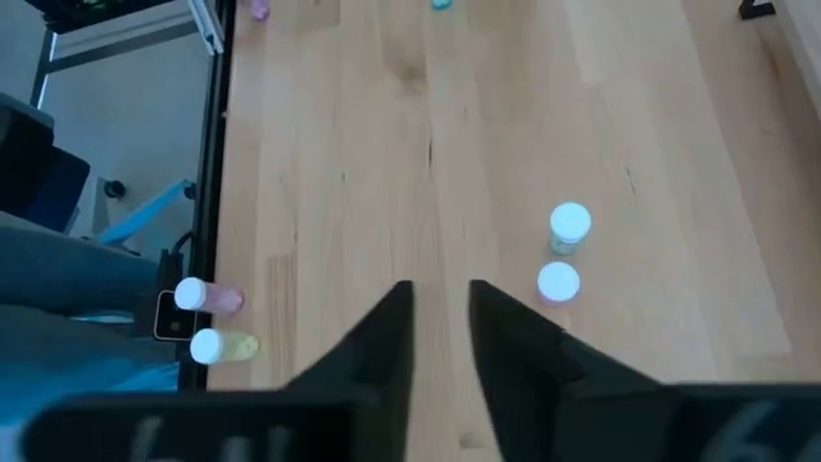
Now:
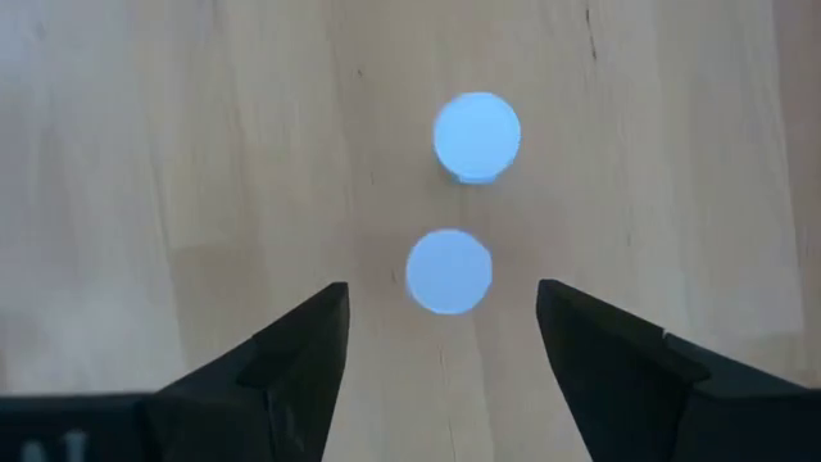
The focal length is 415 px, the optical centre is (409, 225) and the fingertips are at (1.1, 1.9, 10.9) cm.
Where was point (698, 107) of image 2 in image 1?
[700, 216]
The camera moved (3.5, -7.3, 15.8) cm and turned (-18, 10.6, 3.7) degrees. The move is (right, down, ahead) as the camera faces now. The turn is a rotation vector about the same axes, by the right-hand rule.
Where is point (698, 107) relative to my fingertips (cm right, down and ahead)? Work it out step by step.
Same point in image 1: (700, 216)
Lens distortion: small
Corrected for the turn = (700, 216) rotated by (18, -10.6, -3.7) degrees = (606, 72)
Disparity in x = 606 − 698 = -92 px
Pixels from centre = 606 − 409 = 197 px
Depth = (focal length × move right − pixels from centre × move ahead) ÷ disparity = (415 × 3.5 − 197 × 15.8) ÷ (-92) = (1452.5 − 3112.6) ÷ (-92) = -1660.1 ÷ (-92) = 18.0 cm
Right of the camera ≈ 12.7 cm
Down from the camera ≈ -5.2 cm
Offset = (right, down, depth) − fingertips = (12.7, -5.2, 18.0) − (1.1, 1.9, 10.9) = (11.6, -7.1, 7.1) cm
Between the fingers? no
